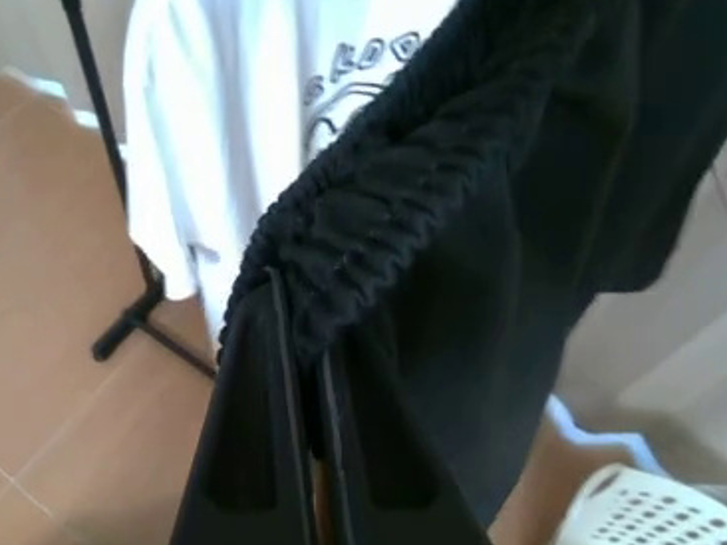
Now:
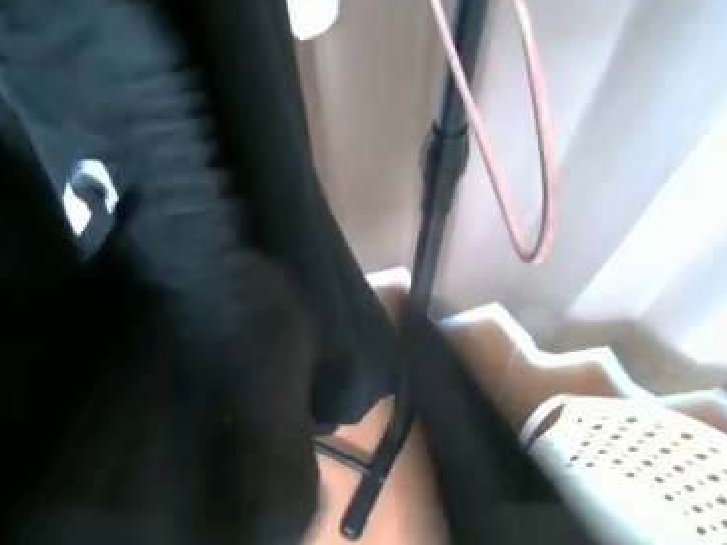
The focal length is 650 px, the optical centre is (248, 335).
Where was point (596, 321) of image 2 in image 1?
[639, 408]
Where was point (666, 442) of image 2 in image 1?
[694, 526]
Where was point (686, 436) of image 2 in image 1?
[716, 523]
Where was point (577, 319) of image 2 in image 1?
[622, 403]
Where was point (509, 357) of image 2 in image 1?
[546, 427]
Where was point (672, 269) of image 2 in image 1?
[724, 371]
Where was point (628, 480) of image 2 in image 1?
out of view
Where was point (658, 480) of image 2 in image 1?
out of view
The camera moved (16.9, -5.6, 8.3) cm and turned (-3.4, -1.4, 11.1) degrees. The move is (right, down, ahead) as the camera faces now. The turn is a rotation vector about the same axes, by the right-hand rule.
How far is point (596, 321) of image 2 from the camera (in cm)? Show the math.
In image 1: (639, 408)
Lens distortion: small
Without the rotation = (639, 408) rotated by (3.4, 1.4, -11.1) degrees = (663, 291)
Disparity in x = 663 − 596 = 67 px
Pixels from centre = 663 − 248 = 415 px
Depth = (focal length × move right − pixels from centre × move ahead) ÷ disparity = (650 × 16.9 − 415 × 8.3) ÷ 67 = (10985 − 3444.5) ÷ 67 = 7540.5 ÷ 67 = 112.5 cm
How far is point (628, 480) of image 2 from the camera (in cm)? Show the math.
In image 1: out of view, so can't triangulate
Depth by eye ≈ 103.0 cm
